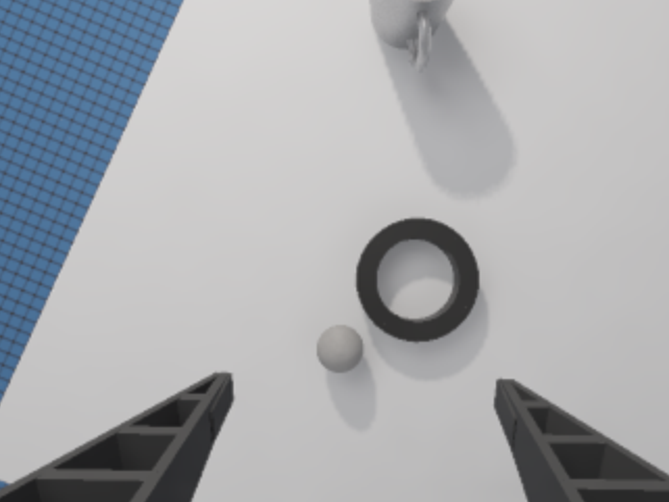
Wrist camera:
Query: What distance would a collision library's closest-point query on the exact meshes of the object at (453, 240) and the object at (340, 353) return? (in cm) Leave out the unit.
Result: 1.7
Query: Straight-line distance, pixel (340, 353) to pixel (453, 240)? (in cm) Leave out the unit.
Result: 14.3
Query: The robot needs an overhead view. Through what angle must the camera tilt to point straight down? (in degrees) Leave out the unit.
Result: 2
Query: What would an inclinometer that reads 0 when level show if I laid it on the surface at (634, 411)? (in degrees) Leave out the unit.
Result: 0
